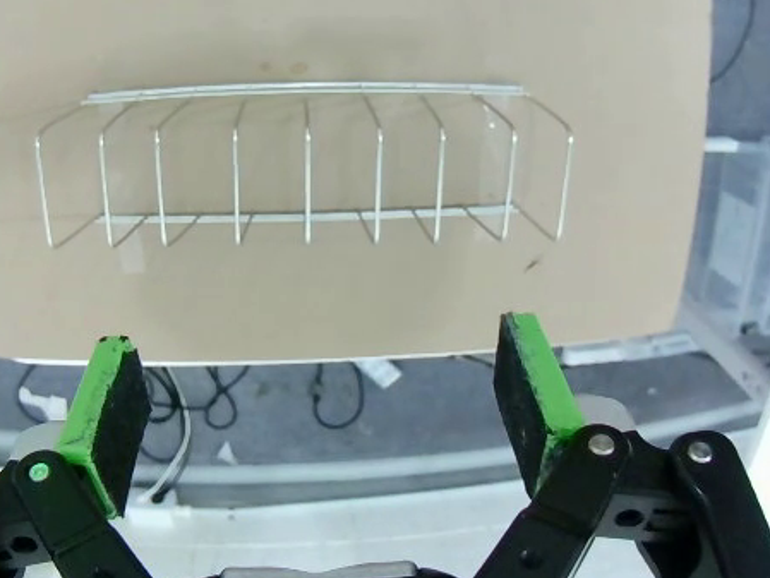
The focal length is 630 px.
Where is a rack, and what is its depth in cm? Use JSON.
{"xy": [287, 153], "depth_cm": 42.3}
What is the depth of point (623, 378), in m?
1.55
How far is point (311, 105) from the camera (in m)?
0.41
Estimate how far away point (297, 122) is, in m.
0.42
